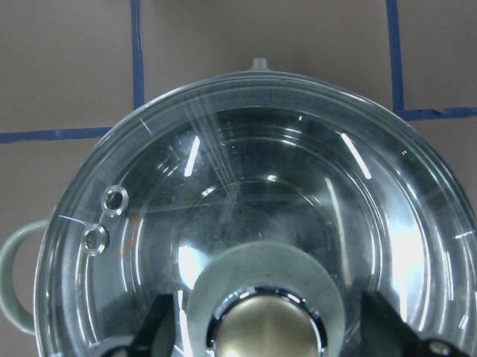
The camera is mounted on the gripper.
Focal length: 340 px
**Question:** Say how far the tool tip is from the pot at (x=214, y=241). Use cm. Leave out the unit.
**Answer:** 7.3

